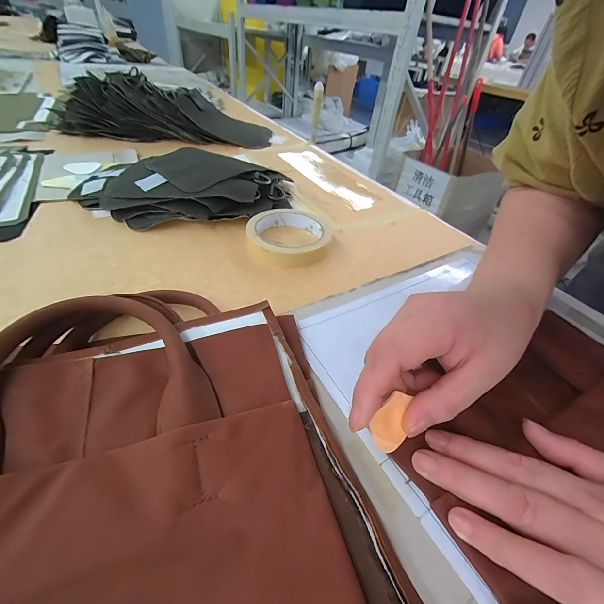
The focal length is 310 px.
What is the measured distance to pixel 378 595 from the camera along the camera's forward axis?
0.137 metres

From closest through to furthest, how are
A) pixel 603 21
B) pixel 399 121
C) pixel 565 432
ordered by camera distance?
1. pixel 603 21
2. pixel 565 432
3. pixel 399 121

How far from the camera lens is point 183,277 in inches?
12.04

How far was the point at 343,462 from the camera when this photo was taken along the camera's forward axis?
176mm

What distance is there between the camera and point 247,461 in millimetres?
166

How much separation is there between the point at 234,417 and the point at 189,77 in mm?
1320

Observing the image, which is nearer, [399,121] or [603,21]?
[603,21]

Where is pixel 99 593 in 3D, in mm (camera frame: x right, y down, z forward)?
(-82, 118, 124)

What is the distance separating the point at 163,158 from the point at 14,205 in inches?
7.31

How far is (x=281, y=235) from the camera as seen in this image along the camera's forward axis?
0.380m

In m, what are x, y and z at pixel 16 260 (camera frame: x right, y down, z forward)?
(-0.281, -0.040, 0.300)

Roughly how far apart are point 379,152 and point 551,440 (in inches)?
74.48

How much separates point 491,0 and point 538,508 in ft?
7.404

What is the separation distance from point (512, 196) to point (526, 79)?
6.304 feet

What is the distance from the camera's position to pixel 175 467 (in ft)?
0.513

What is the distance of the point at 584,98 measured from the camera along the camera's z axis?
0.187m

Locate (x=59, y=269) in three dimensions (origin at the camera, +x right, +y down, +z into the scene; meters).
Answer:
(-0.235, -0.031, 0.296)

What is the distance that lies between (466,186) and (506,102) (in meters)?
0.904

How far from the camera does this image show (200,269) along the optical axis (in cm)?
32.1

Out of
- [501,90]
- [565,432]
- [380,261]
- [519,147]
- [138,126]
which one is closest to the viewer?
[565,432]

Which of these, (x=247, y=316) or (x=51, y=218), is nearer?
(x=247, y=316)

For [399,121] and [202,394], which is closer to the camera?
[202,394]

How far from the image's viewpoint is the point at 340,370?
0.237 metres
